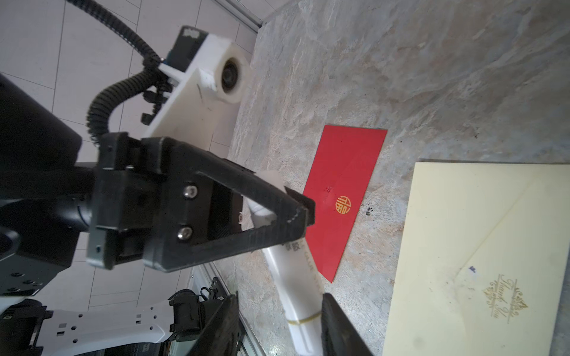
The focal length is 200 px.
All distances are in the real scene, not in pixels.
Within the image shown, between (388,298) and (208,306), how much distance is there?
42.4 cm

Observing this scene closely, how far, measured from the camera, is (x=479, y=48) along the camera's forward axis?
21.0cm

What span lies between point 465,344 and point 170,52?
1.104 feet

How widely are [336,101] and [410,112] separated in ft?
0.417

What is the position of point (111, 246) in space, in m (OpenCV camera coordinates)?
(-0.080, 0.025, 0.097)

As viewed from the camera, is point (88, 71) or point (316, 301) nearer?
point (316, 301)

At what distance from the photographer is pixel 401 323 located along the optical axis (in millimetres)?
226

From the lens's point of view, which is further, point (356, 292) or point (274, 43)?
point (274, 43)

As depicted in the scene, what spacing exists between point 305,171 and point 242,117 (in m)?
0.350

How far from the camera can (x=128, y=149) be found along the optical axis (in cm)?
10.3

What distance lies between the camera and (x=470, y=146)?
0.204 m

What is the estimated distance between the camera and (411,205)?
0.235 metres

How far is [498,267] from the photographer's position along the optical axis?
0.176 meters

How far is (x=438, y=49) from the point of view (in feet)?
0.785

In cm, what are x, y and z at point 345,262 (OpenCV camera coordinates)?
(10.3, 9.8, 29.2)

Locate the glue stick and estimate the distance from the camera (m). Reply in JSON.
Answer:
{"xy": [293, 277], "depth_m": 0.102}

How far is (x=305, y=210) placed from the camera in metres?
0.096

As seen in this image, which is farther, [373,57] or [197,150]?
[373,57]
